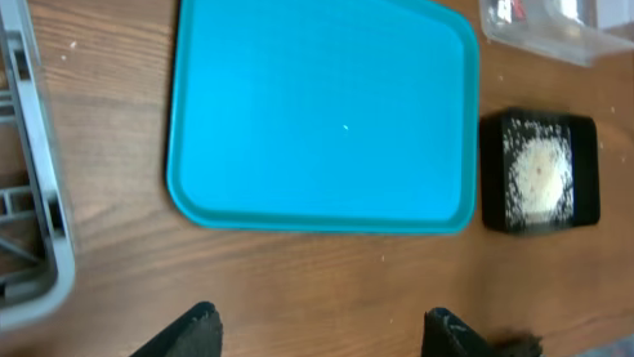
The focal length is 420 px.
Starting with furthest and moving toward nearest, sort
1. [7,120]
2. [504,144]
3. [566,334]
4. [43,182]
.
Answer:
[566,334]
[504,144]
[7,120]
[43,182]

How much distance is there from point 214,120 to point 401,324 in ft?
1.09

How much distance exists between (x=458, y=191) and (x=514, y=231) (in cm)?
11.6

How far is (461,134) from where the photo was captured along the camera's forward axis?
58.9 cm

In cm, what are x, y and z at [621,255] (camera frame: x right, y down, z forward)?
(62.0, 15.7, 83.2)

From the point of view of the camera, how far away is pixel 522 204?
25.92 inches

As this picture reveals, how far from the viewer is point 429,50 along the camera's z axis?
0.56 m

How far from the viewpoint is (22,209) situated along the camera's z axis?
32.0cm

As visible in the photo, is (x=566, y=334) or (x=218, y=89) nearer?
(x=218, y=89)

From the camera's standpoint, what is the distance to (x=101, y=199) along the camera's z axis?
0.35m

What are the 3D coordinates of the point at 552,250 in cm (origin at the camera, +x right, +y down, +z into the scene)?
(40.0, 12.2, 70.1)

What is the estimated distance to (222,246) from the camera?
0.41 meters

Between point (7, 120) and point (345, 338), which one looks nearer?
point (7, 120)

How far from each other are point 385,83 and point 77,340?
16.40 inches

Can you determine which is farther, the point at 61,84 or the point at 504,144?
the point at 504,144

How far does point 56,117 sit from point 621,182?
98.2 cm

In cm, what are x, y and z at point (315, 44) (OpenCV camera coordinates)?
(-0.2, -15.0, 46.7)

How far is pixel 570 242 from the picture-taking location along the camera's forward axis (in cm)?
73.1

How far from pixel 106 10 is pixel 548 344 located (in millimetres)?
777

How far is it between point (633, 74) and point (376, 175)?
2.513 ft

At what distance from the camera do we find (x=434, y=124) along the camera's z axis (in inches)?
22.16

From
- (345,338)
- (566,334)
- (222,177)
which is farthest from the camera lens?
(566,334)

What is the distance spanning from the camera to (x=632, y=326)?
0.84 meters
